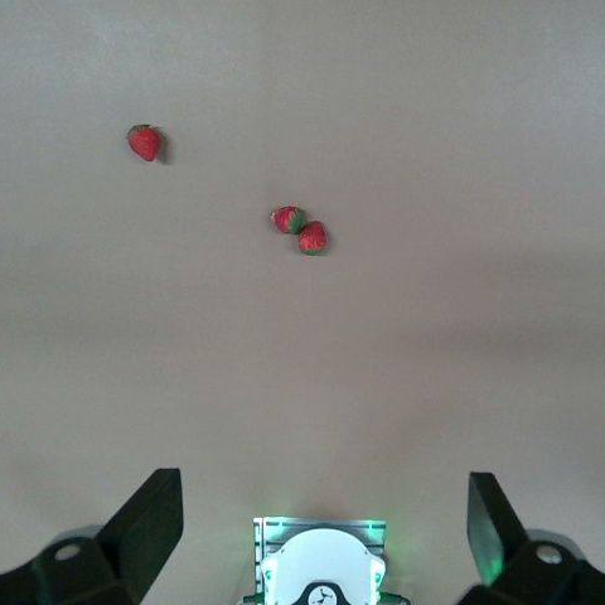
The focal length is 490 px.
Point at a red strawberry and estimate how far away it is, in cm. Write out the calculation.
Position in the image: (145, 139)
Edge pixels: (130, 129), (158, 150)
Size in pixels = sqrt((158 - 130)^2 + (150 - 129)^2) = 35 px
True size: about 3.5 cm
Depth = focal length * true size / size in pixels = 490 * 3.5 / 35 = 49.0 cm
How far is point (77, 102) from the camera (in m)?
0.517
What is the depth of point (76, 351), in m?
0.617
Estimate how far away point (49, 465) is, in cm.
67.5
